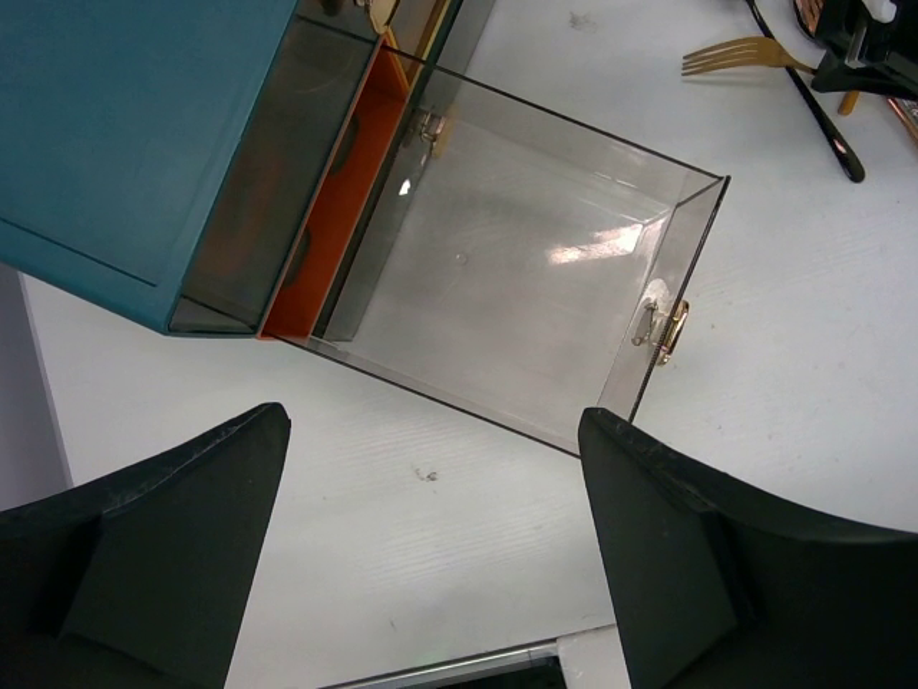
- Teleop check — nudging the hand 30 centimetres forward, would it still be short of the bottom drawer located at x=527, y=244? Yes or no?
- No
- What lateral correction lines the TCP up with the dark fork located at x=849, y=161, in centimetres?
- Right: 28.5 centimetres
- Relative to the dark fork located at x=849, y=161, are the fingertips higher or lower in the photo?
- Lower
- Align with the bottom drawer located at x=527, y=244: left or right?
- Right
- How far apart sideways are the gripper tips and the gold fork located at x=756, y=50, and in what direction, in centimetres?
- Right: 22.2 centimetres
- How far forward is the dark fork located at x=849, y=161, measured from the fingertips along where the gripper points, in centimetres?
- 27.4 centimetres
